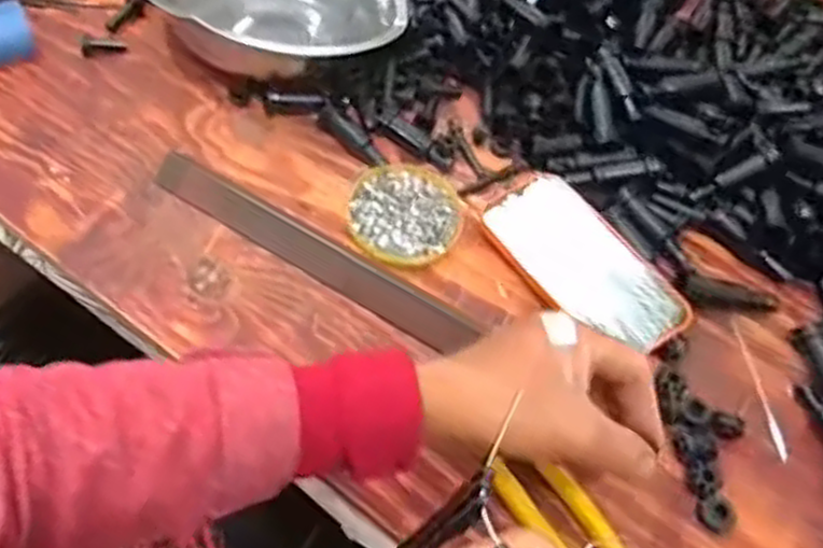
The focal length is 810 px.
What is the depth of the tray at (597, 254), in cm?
56.6
